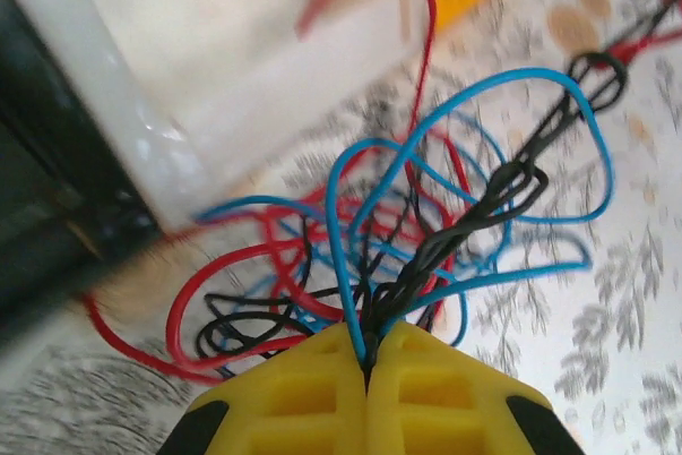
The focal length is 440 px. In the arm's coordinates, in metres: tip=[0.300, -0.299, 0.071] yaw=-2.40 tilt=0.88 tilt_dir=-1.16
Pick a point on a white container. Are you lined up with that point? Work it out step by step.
White container: at (165, 15)
Going straight down, the gripper lands at: (299, 352)
Error right in the image ≈ -0.058 m
Error up in the image ≈ 0.119 m
Image right, in the arm's axes = (cos(yaw), sin(yaw)) = (cos(-2.40), sin(-2.40)) = (-0.737, -0.675)
Image up, in the arm's axes = (-sin(yaw), cos(yaw)) = (0.675, -0.737)
Move = error right × image right + error up × image up = -0.058 × (-0.737, -0.675) + 0.119 × (0.675, -0.737) = (0.123, -0.049) m
New position = tip + move = (0.300, -0.299) + (0.123, -0.049) = (0.423, -0.348) m
Length of the move = √(0.123² + (-0.049)²) = 0.132 m
Lined up (within 0.02 m)? 0.132 ≥ 0.02, so no
